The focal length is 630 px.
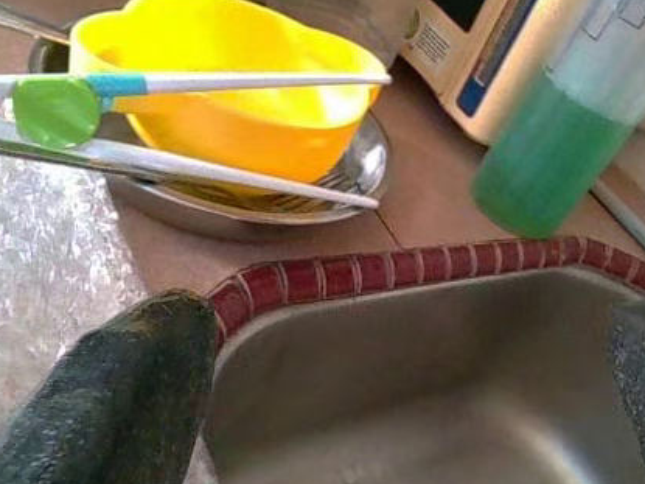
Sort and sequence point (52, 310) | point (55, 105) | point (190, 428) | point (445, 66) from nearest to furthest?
point (190, 428) → point (52, 310) → point (55, 105) → point (445, 66)

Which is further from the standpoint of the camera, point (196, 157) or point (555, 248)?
point (555, 248)

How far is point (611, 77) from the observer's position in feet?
0.976

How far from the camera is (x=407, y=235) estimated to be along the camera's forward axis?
32.1cm

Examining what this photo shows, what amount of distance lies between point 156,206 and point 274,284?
5.7 cm

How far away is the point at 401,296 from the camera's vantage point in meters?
0.307

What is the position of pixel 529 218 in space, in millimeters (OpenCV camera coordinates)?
(117, -13, 349)

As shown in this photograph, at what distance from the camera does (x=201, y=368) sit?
0.093m

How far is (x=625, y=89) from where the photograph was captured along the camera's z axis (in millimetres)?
298

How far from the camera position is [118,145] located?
228 millimetres

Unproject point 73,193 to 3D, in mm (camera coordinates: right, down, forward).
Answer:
(-91, -17, 236)

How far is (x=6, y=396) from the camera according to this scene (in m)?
0.169

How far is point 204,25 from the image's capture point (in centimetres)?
30.4

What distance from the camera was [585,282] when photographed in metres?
0.377

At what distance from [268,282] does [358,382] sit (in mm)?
111

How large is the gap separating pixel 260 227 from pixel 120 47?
0.091m

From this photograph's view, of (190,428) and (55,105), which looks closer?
(190,428)

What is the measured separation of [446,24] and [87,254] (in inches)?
10.71

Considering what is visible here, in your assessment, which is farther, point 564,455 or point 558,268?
point 564,455

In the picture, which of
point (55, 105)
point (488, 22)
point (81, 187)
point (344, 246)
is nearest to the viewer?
point (55, 105)

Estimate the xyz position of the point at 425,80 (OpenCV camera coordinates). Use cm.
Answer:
(7.3, -11.5, 45.2)

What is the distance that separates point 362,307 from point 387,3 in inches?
8.13

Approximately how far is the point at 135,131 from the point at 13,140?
5.4cm
